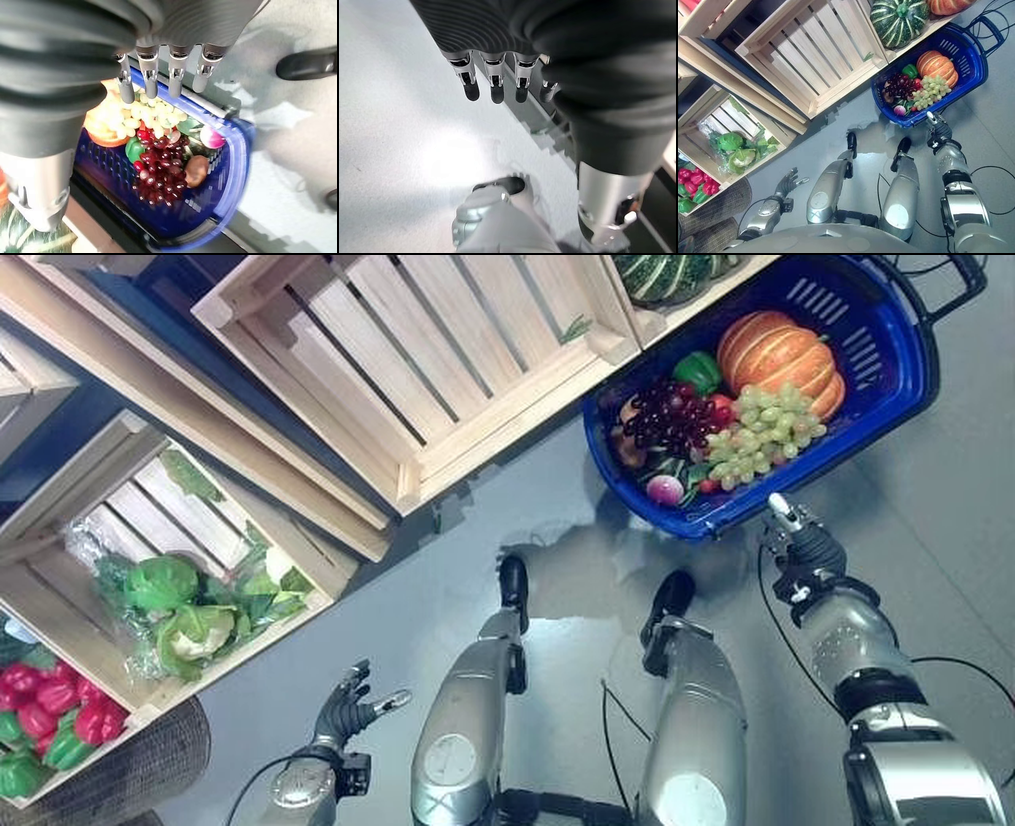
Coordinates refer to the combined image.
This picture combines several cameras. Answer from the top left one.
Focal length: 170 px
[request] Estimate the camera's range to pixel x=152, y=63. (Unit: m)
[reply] 0.141 m.
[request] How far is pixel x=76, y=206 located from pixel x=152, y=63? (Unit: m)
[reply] 0.340 m.
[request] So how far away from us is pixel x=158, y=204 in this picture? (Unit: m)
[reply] 0.428 m.
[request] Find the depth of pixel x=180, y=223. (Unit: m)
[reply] 0.383 m.
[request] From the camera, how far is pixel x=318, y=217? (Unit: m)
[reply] 0.542 m.
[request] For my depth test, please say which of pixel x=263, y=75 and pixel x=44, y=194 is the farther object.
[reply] Pixel x=263, y=75.
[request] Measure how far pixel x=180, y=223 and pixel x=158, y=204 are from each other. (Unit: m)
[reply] 0.072 m.
